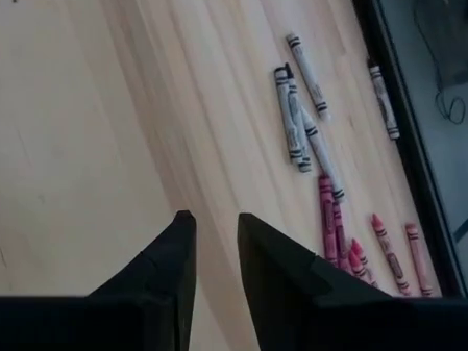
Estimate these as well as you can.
> Which way, left or right in the camera's view, would the pink crayon @ (410, 227) move if kicked on the side turned toward the grey crayon @ (292, 39)?
Right
> If you cut out the grey crayon @ (292, 39) and the pink crayon @ (410, 227) and pasted them in a row keeping their left-to-right order, which would be leftmost, the grey crayon @ (292, 39) or the pink crayon @ (410, 227)?
The grey crayon
> When handing tools across in bottom-to-top image order, which of the grey crayon @ (292, 39) or the pink crayon @ (410, 227) passes over last?
The grey crayon
> Which way should the magenta crayon @ (356, 248) slide to reach the nearer side edge of the photo, right or left?
Right
